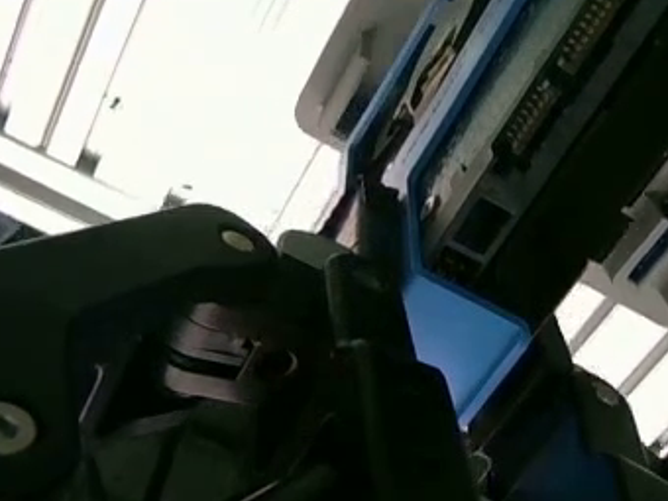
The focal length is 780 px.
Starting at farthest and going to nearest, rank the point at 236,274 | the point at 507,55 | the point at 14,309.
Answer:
the point at 507,55 → the point at 236,274 → the point at 14,309

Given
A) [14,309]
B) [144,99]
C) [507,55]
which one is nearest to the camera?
[14,309]

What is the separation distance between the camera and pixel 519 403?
13.1 centimetres

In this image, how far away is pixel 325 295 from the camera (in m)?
0.113

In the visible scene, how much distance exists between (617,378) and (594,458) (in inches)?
11.94

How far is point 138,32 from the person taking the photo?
0.324 metres

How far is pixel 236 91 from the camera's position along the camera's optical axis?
0.331m

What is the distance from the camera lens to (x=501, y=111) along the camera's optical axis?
0.391 feet

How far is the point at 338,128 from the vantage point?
1.007ft

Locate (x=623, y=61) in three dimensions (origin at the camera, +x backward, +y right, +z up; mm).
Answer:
(-103, 39, 25)

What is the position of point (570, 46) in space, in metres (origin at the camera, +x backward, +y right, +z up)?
(-0.109, 0.033, 0.028)

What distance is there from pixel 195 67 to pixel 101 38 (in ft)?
0.126

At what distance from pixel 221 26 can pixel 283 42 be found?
0.025 meters

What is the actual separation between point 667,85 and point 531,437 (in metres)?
0.058

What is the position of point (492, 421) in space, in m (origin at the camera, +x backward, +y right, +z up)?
(-0.133, 0.028, -0.030)

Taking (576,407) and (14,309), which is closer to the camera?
(14,309)

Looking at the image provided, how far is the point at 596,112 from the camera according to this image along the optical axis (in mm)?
106

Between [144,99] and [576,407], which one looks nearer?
[576,407]

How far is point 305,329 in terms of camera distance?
112mm

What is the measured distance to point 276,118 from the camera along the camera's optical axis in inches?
13.23

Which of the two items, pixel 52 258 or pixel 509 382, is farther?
pixel 509 382
